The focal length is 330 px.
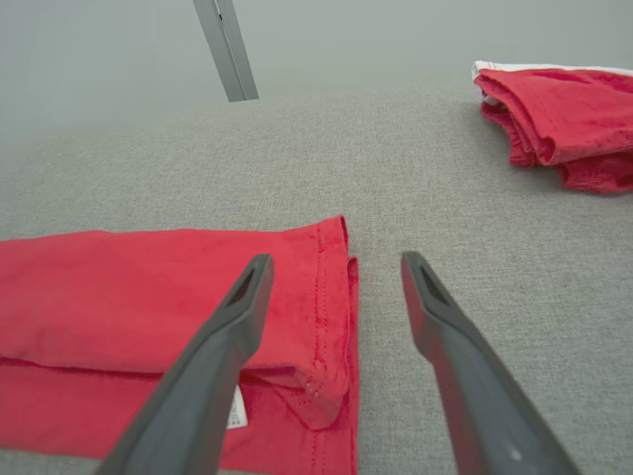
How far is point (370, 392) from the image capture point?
159 millimetres

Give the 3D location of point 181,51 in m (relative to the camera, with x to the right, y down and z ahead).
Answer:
(-0.282, -0.389, 0.673)

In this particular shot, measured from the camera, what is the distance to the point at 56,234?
0.893ft

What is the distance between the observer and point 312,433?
149mm

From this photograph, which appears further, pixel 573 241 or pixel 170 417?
pixel 573 241

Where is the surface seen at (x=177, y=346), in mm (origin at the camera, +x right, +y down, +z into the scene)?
(-69, 54, 162)

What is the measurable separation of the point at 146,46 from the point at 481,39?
0.674 m

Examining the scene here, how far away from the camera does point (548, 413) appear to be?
0.142 metres

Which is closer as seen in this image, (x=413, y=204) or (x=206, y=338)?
(x=206, y=338)

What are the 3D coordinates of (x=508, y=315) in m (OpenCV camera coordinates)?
(0.104, 0.042, 0.173)

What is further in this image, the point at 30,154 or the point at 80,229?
the point at 30,154

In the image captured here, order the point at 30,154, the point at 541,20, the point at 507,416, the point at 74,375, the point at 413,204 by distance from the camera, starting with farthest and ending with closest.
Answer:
the point at 541,20 → the point at 30,154 → the point at 413,204 → the point at 74,375 → the point at 507,416

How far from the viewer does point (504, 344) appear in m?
0.164

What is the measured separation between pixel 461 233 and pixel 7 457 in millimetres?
293

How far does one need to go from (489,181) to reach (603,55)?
2.073 ft

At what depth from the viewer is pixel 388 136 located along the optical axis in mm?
298

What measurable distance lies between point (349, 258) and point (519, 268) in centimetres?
10.1

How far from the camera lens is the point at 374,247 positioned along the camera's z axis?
21.3cm

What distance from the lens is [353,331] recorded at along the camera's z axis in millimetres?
166

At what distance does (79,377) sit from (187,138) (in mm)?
258

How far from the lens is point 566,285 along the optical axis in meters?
0.178

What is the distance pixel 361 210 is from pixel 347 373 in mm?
125

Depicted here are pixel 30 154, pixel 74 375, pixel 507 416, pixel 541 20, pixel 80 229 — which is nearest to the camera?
pixel 507 416
